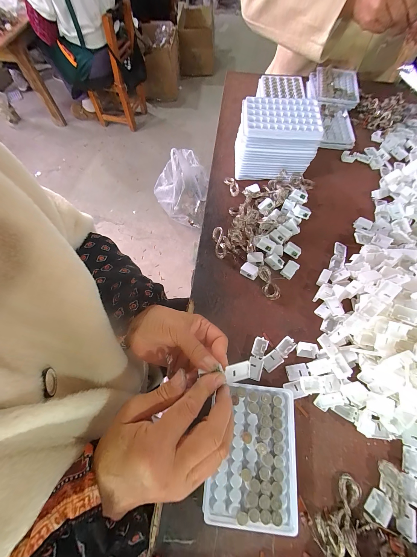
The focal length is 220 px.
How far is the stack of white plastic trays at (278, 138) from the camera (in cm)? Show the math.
Edges: (236, 138), (322, 138)
Actual span ≈ 15.9 cm
Apparent span = 322 - 236 = 86 px
Distance from the camera = focal length × actual span / apparent span = 220 × 15.9 / 86 = 40.7 cm
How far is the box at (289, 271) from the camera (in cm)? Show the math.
Edges: (295, 262), (284, 278)
Actual span ≈ 3.1 cm
Apparent span = √((295 - 284)² + (278 - 262)²) = 19 px
Distance from the camera = focal length × actual span / apparent span = 220 × 3.1 / 19 = 35.9 cm
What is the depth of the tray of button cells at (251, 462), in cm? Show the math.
Edges: (250, 385), (251, 532)
Actual span ≈ 17.0 cm
Apparent span = √((251 - 250)² + (532 - 385)²) = 147 px
Distance from the camera = focal length × actual span / apparent span = 220 × 17.0 / 147 = 25.4 cm
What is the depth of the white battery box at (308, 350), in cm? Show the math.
Edges: (295, 348), (318, 352)
Actual span ≈ 3.3 cm
Apparent span = √((318 - 295)² + (352 - 348)²) = 23 px
Distance from the camera = focal length × actual span / apparent span = 220 × 3.3 / 23 = 31.6 cm
